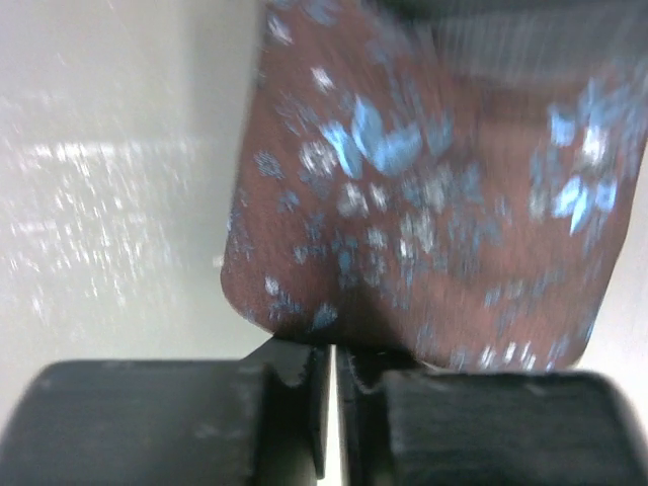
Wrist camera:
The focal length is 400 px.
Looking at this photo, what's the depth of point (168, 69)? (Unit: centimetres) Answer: Approx. 12.0 centimeters
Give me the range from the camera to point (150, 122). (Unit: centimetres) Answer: Approx. 12.4 centimeters
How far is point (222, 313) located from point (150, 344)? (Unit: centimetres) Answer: Approx. 2.9 centimeters
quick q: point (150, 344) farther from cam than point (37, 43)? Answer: Yes
